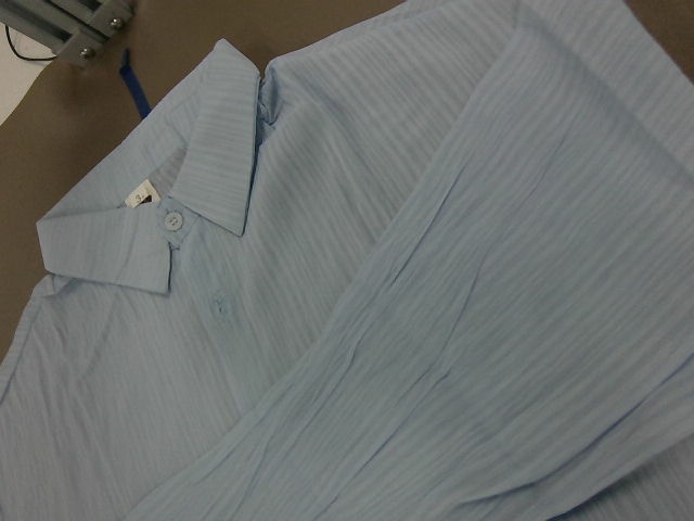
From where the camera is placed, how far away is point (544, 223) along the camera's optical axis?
0.234 metres

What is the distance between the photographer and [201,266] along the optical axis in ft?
1.036

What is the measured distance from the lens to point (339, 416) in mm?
262

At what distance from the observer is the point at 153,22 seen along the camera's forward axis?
36.3cm

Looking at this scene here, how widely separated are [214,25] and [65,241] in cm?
18.9

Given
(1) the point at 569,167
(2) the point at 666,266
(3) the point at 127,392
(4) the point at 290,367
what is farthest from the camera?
(3) the point at 127,392

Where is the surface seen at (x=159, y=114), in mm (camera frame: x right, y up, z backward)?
(-132, 101, -350)

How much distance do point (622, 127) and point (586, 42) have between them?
1.78 inches

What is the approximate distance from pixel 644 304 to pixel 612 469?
0.230ft

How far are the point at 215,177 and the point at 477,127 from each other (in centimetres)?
16.6

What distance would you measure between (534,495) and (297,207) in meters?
0.188

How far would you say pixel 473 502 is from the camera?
22.8cm

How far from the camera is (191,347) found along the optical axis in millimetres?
311

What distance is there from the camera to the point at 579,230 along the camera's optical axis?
227mm

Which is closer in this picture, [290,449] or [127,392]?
[290,449]

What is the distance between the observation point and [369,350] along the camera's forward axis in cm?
26.1

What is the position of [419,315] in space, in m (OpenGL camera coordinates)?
(0.036, -0.028, -0.253)

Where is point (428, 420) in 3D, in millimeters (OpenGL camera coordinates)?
(39, -78, -242)

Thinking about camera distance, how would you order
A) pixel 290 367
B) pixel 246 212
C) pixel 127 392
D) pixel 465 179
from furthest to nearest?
1. pixel 127 392
2. pixel 246 212
3. pixel 290 367
4. pixel 465 179

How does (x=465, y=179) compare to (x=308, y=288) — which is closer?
(x=465, y=179)

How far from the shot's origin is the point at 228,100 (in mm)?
320

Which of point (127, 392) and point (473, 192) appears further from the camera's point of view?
point (127, 392)

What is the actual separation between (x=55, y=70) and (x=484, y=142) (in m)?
0.349
